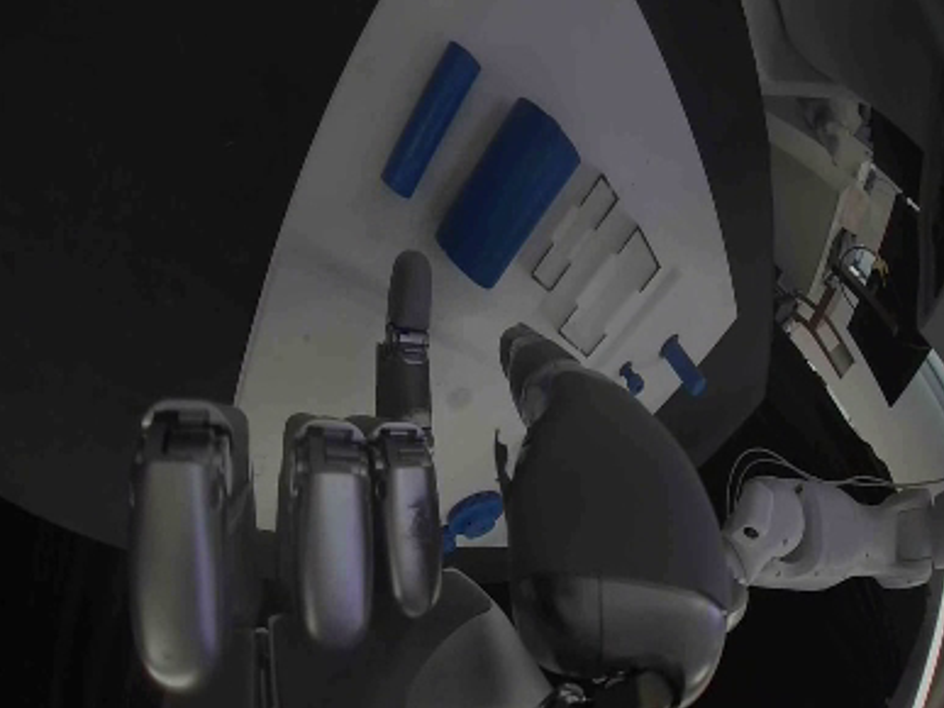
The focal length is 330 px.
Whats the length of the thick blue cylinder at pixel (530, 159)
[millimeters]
Probably 61 millimeters.
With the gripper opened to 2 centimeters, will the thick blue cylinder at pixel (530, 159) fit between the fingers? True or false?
false
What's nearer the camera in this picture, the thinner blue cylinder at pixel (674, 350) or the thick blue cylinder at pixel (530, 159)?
It's the thick blue cylinder.
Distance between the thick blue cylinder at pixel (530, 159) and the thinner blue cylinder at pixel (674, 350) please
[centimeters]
My estimate is 20.8 centimeters.
